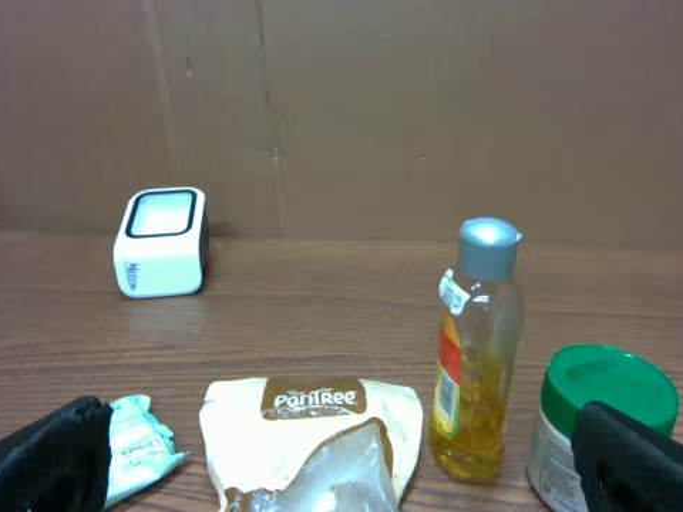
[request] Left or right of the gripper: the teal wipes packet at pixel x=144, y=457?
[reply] left
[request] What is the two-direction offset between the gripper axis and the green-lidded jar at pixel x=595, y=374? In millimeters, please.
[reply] 134 mm right; 96 mm down
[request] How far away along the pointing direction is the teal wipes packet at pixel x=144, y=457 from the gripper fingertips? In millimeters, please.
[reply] 139 mm
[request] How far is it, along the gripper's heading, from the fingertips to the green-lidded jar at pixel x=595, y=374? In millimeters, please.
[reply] 134 mm
